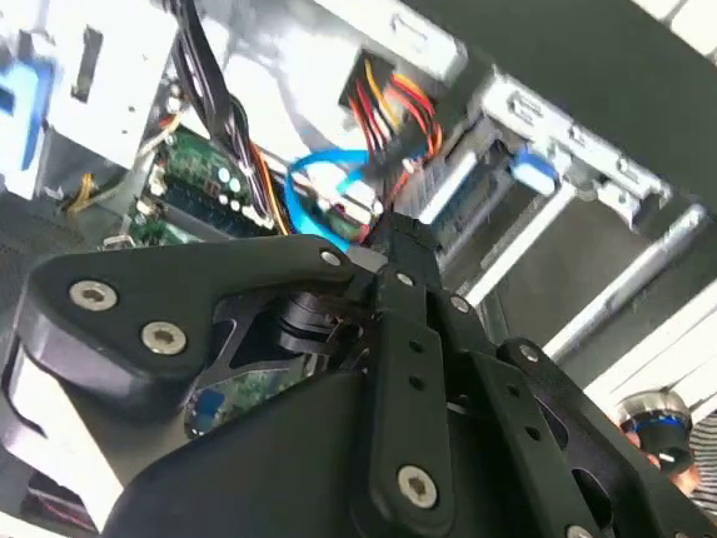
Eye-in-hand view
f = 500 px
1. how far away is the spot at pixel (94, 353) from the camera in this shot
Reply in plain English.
The estimated depth of the spot at pixel (94, 353) from the camera is 6.5 centimetres.
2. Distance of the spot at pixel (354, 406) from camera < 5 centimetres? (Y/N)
N
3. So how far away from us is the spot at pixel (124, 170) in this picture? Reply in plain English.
The spot at pixel (124, 170) appears at a camera distance of 35.4 centimetres.
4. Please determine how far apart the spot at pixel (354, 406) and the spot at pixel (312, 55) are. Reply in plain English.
The actual distance between the spot at pixel (354, 406) and the spot at pixel (312, 55) is close to 29.1 centimetres.
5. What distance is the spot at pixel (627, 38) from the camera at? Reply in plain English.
The spot at pixel (627, 38) is at a depth of 14.8 centimetres.
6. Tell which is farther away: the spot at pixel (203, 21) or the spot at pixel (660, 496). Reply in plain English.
Between the spot at pixel (203, 21) and the spot at pixel (660, 496), the greater distance from the camera belongs to the spot at pixel (203, 21).
